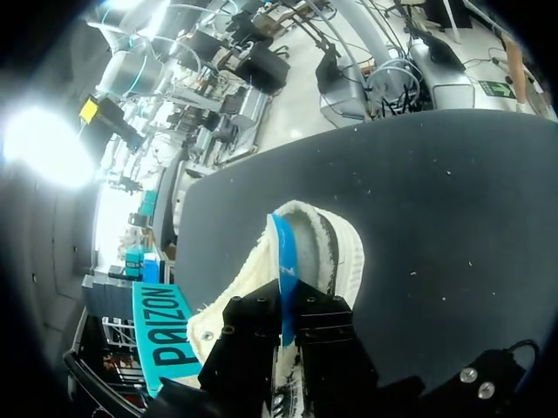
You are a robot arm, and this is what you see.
Tell me the distance between pixel (369, 243) and the thin blue strip at pixel (283, 262).
=> 73 mm
Using depth, how far is pixel (321, 178) from pixel (239, 171)?
=> Straight line: 174 mm.
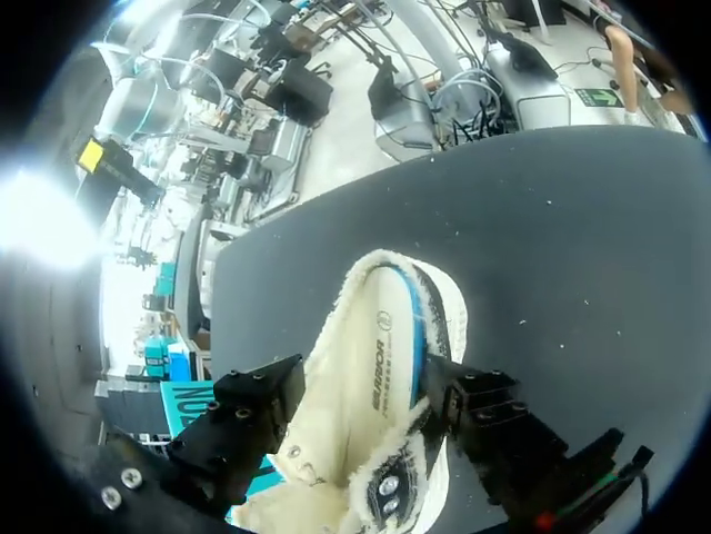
Tell me the distance between pixel (507, 274) and pixel (489, 100).
=> 854 mm
Using depth, how far is pixel (406, 193) from pixel (403, 236)?
=> Straight line: 37 mm.
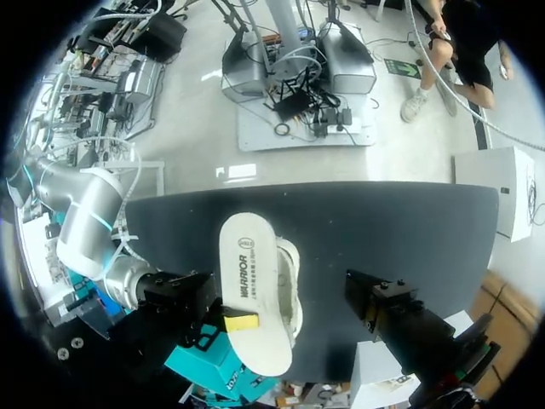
Tell me the distance between the insole at pixel (251, 290) and the shoe at pixel (289, 273).
=> 124 mm
Using depth, how far is pixel (206, 147) from pixel (422, 288)?
=> Straight line: 1329 mm.
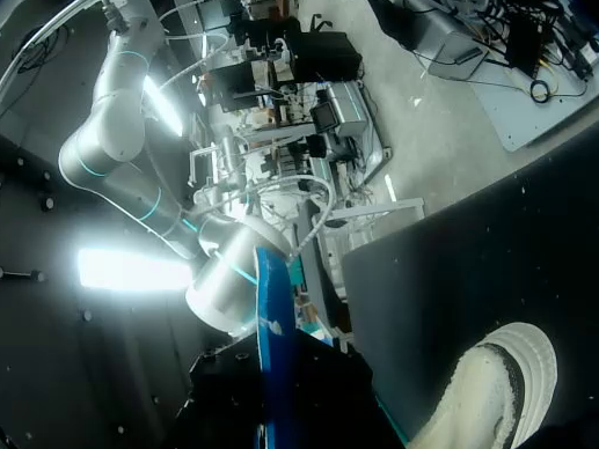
Tell me the distance between pixel (102, 269) and pixel (349, 280).
=> 1992 mm
Using depth, how far is pixel (165, 262) from pixel (377, 306)?
=> Straight line: 2735 mm.
